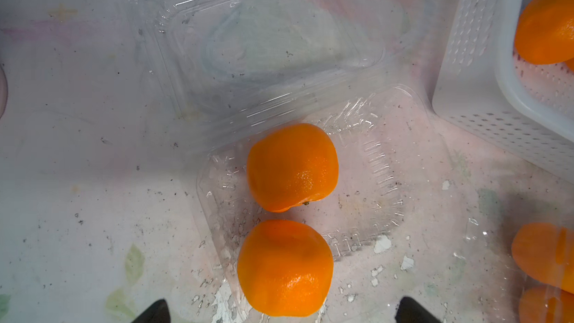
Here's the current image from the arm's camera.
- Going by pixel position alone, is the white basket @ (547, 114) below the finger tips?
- No.
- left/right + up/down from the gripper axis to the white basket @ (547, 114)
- 7.2 inches right / 1.9 inches up.
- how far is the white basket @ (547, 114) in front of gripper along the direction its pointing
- 3.9 inches.
